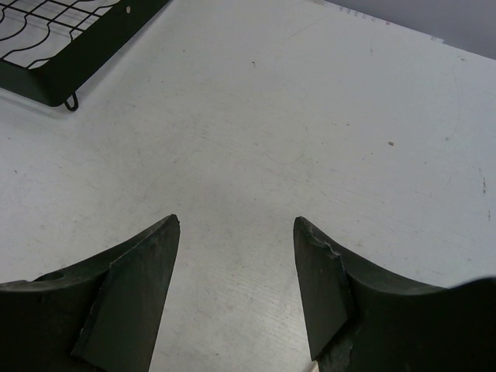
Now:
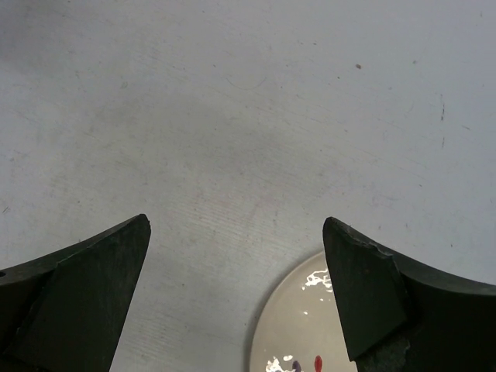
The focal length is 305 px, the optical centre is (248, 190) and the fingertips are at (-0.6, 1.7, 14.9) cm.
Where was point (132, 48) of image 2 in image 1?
[186, 130]
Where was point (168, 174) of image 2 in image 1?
[210, 240]
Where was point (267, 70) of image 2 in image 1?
[304, 148]
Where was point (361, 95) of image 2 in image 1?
[396, 169]
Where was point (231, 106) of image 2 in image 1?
[270, 179]
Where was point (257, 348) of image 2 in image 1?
out of view
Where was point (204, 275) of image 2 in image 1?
[239, 345]
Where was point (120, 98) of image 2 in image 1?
[172, 170]
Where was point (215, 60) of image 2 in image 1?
[256, 139]
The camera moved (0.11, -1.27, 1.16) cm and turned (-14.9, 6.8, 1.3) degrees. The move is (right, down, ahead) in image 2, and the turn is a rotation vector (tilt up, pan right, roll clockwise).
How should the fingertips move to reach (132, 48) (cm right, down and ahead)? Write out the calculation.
Same point in image 1: (186, 130)
Lens distortion: small
With the camera's turn undone = (186, 130) rotated by (14.9, -6.8, -1.3) degrees = (137, 39)
Disparity in y = 39 − 48 = -9 px, too small to triangulate
Depth by eye ≈ 30.4 cm
Right of the camera ≈ -11.7 cm
Down from the camera ≈ -14.4 cm
Offset = (right, down, depth) − fingertips = (-11.7, -14.4, 30.4) − (-0.6, 1.7, 14.9) = (-11.1, -16.1, 15.5) cm
If I closed now, would that point be between the fingertips? no
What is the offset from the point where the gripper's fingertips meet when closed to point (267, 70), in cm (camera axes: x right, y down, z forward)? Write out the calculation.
Same point in image 1: (304, 148)
Lens distortion: small
With the camera's turn undone = (304, 148) rotated by (14.9, -6.8, -1.3) degrees = (268, 62)
Disparity in y = 62 − 70 = -8 px, too small to triangulate
Depth by eye ≈ 32.2 cm
Right of the camera = (x − centre x) × depth / focal length = (267 − 248) × 32.2 / 305 = 2.0 cm
Down from the camera = (y − centre y) × depth / focal length = (70 − 190) × 32.2 / 305 = -12.7 cm
Offset = (right, down, depth) − fingertips = (2.0, -12.7, 32.2) − (-0.6, 1.7, 14.9) = (2.6, -14.4, 17.3) cm
If I closed now, would that point be between the fingertips? no
